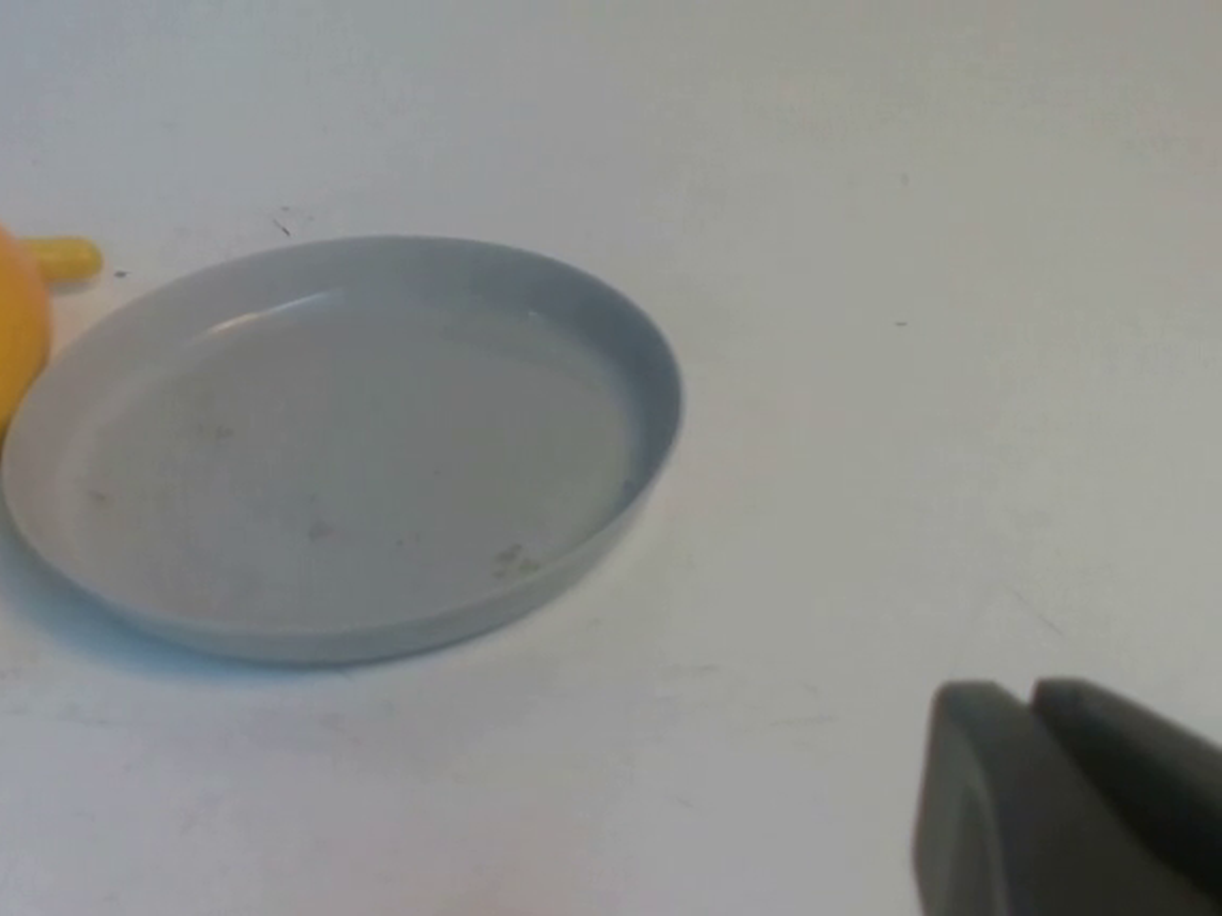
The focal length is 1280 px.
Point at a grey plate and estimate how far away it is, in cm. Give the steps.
Location: (343, 439)
Endpoints: (9, 515), (680, 389)
Apparent span = sqrt((680 - 9)^2 + (515 - 389)^2) = 683 px
Real span: about 18.1 cm
Distance from the camera = focal length * real span / apparent span = 1280 * 18.1 / 683 = 33.9 cm
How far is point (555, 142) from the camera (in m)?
0.51
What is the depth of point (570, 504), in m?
0.34
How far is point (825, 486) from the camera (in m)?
0.35
